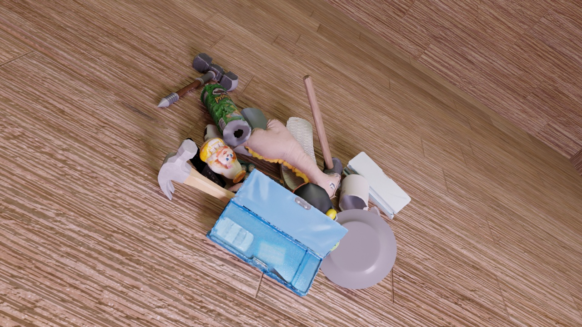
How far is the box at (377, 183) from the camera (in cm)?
120.4
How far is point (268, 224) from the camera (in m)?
0.796
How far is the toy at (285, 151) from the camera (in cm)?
104.9
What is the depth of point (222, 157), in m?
0.878
